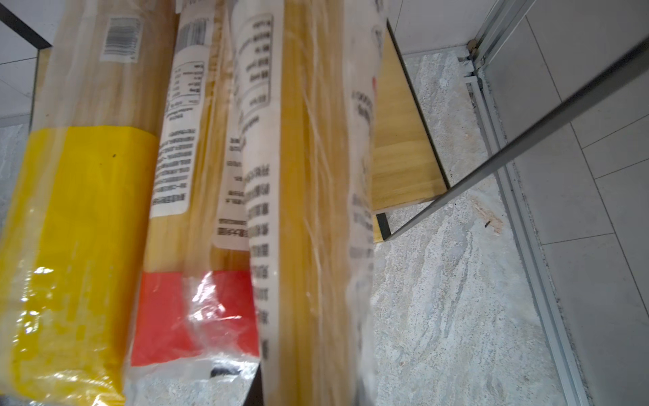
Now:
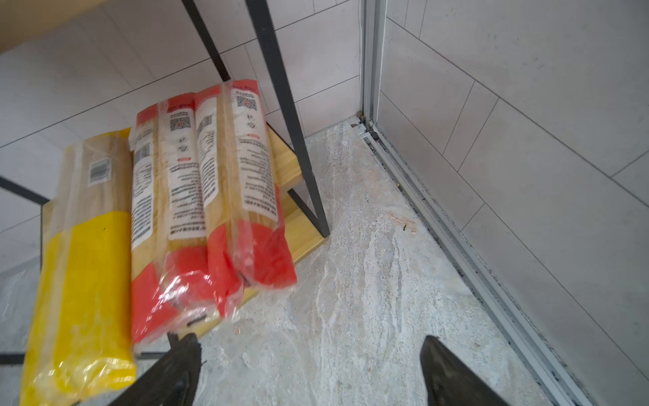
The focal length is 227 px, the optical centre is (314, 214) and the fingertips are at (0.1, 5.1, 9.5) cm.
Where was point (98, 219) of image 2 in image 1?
[107, 131]
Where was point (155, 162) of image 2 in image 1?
[212, 66]
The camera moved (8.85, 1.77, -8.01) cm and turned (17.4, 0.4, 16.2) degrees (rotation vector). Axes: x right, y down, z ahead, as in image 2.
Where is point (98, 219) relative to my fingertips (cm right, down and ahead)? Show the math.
Same point in image 1: (107, 131)
Lens distortion: small, but non-square pixels can throw off triangulation
Depth by eye: about 23.4 cm
Right of the camera: about -22.3 cm
Down from the camera: about 0.3 cm
Offset = (right, down, depth) - fingertips = (-22.3, 0.3, 23.4) - (0.1, 5.1, 9.5) = (-22.4, -4.8, 13.9) cm
Would closing now pinch that exact spot? no
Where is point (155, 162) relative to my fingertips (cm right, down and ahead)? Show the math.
Same point in image 1: (212, 66)
Lens distortion: small
Without the rotation = (212, 66) rotated by (-17.4, -0.4, -16.2) degrees = (198, 178)
Parallax in x = 198 - 155 = 43 px
Pixels from centre = 198 - 314 = -116 px
Depth = (focal length * move right - pixels from centre * move ahead) / parallax = (227 * 8.85 - (-116) * (-8.01)) / 43 = (2008.95 - 929.16) / 43 = 1079.79 / 43 = 25.1 cm
Right of the camera: about -17.5 cm
Down from the camera: about -5.4 cm
Offset = (right, down, depth) - fingertips = (-17.5, -5.4, 25.1) - (0.1, 5.1, 9.5) = (-17.6, -10.5, 15.6) cm
Would closing now pinch that exact spot? no
